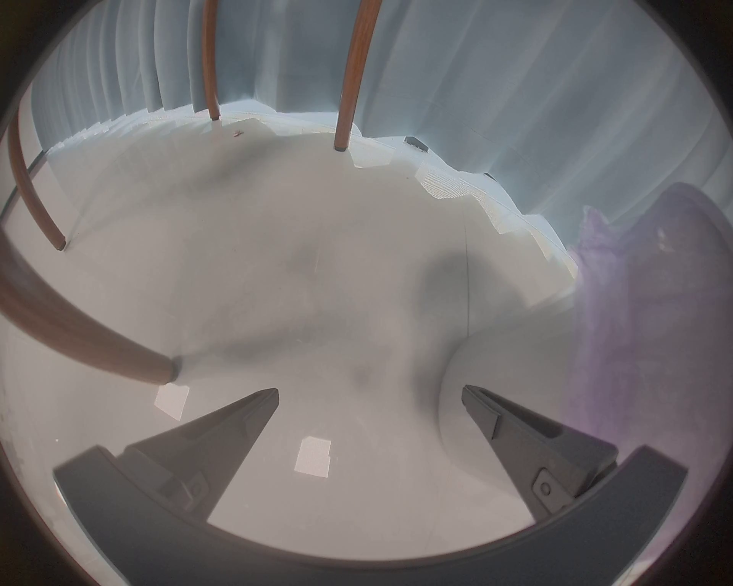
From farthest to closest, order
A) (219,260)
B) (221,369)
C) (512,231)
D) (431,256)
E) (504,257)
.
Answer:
(512,231) > (504,257) > (431,256) > (219,260) > (221,369)

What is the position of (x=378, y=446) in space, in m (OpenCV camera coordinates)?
(0.012, 0.149, 0.162)

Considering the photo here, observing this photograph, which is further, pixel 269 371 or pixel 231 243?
pixel 231 243

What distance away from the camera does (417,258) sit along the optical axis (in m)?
0.262

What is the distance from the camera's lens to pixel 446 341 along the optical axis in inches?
8.74

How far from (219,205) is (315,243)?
0.492 ft

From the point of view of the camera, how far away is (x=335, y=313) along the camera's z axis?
0.663ft

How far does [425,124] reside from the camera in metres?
0.346

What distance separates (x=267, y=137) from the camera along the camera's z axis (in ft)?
0.991

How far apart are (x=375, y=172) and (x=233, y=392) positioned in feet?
1.247

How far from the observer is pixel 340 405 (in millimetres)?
169

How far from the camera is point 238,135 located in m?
0.292

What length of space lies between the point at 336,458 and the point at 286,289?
0.173m

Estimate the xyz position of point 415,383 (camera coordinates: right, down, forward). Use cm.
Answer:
(5.1, 9.5, 19.3)

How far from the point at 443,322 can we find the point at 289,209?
245mm

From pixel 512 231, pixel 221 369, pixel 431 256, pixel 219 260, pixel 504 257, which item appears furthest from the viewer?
pixel 512 231

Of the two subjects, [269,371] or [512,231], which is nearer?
[269,371]

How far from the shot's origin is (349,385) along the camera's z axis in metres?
0.178

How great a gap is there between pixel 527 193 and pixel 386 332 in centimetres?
47.1

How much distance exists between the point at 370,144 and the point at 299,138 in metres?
0.153

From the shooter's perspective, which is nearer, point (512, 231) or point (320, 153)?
point (320, 153)

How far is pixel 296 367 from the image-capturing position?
171 mm

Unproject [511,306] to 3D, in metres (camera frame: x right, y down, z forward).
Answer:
(0.242, 0.022, 0.284)
